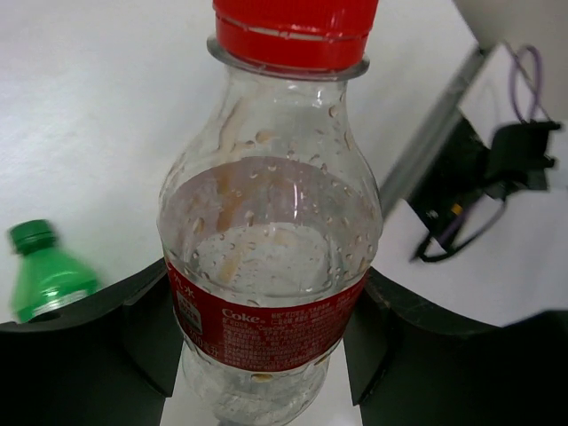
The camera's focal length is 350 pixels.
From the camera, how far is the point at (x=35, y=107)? 0.295 m.
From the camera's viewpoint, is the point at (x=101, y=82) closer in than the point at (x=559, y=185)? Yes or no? Yes.
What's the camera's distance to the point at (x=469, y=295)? 0.554 m.
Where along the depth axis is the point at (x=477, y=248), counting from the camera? 0.567 m.
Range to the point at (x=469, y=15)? 0.588 m.
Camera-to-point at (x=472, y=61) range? 0.587 m.
